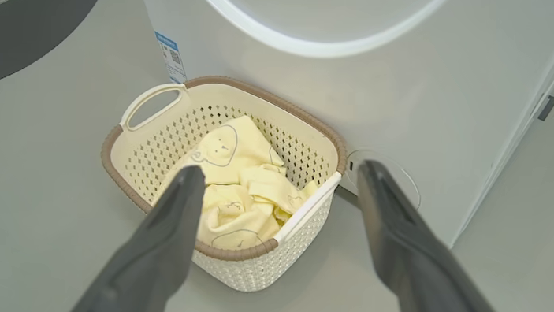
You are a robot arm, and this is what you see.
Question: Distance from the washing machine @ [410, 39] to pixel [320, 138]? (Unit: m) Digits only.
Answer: 0.194

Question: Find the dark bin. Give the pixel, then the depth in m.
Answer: Not in this picture.

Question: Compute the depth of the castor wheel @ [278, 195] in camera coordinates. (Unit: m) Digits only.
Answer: Not in view.

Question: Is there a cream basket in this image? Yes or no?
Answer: Yes.

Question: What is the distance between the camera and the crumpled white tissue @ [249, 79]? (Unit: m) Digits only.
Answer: Not in frame.

